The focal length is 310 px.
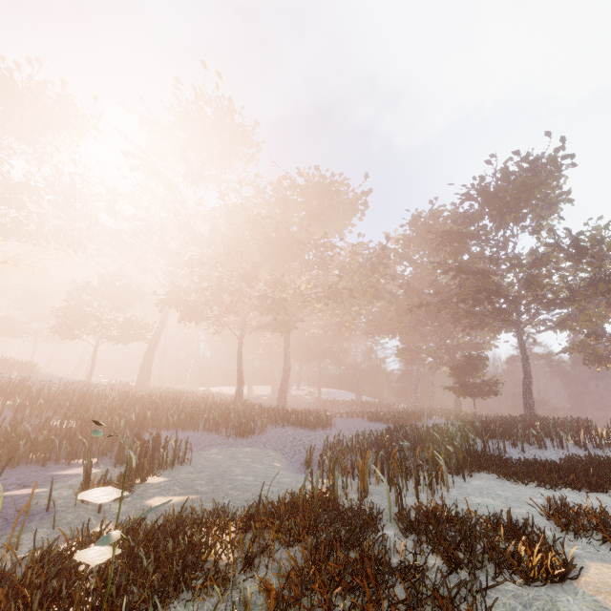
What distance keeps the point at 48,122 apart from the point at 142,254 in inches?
572

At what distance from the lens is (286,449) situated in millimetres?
17609

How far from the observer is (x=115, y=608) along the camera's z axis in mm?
3498

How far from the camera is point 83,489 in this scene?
742cm

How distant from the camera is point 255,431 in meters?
21.2

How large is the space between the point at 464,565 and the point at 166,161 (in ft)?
164

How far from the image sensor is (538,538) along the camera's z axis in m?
5.30

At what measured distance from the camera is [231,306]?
1252 inches

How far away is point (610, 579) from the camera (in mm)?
4508

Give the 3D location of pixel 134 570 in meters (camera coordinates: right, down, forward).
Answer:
(-2.52, 3.89, 4.48)

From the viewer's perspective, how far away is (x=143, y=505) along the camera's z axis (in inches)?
287

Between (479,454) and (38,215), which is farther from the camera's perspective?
(38,215)

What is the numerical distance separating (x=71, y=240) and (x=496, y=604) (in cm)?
3586

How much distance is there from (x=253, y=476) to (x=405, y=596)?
740 cm

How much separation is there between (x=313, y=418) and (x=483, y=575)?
2086 cm

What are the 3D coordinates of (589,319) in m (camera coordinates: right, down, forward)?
(28.79, 1.40, 30.97)

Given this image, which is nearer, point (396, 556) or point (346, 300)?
point (396, 556)

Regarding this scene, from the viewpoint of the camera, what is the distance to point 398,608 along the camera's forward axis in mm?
3729

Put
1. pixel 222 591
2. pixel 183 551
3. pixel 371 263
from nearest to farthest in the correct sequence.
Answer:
pixel 222 591, pixel 183 551, pixel 371 263

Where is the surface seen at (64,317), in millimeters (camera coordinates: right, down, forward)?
(-24892, 1232, 31547)

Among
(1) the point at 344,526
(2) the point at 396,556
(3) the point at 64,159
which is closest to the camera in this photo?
(2) the point at 396,556

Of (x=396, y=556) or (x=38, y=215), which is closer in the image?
(x=396, y=556)

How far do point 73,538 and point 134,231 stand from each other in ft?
102
